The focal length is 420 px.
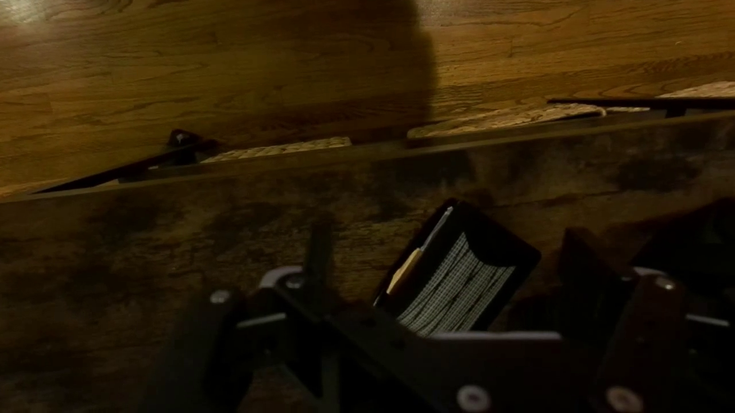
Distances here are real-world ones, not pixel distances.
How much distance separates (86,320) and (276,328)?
308 millimetres

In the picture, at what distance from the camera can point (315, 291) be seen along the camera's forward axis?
4.40 inches

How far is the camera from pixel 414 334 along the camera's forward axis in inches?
3.47

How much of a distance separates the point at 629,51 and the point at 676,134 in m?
0.910

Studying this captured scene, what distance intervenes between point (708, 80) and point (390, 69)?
0.831 metres

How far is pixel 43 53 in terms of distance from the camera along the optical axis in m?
0.994

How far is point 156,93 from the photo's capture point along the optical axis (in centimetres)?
102.5

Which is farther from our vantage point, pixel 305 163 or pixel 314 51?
pixel 314 51

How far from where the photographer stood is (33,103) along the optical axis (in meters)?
1.018

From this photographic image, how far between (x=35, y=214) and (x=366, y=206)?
0.814 feet

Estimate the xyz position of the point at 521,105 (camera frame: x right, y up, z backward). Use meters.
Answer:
(0.389, 0.262, -1.082)

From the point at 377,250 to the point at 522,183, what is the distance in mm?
127

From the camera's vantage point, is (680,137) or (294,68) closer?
(680,137)

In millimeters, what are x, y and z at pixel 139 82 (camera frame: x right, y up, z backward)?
(-556, 303, -1017)

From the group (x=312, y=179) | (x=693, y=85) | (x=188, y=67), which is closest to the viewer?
(x=312, y=179)

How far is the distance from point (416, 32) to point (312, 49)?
25.6cm

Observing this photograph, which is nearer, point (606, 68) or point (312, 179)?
point (312, 179)

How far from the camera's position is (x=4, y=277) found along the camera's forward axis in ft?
1.068

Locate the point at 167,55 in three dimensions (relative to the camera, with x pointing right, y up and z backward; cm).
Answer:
(-48.4, 36.5, -100.7)

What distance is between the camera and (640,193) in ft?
1.122

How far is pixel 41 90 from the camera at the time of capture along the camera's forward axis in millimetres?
1012

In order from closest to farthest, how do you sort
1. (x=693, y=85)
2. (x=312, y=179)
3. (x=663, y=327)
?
(x=663, y=327) → (x=312, y=179) → (x=693, y=85)

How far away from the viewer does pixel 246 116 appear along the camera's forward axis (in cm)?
104.8
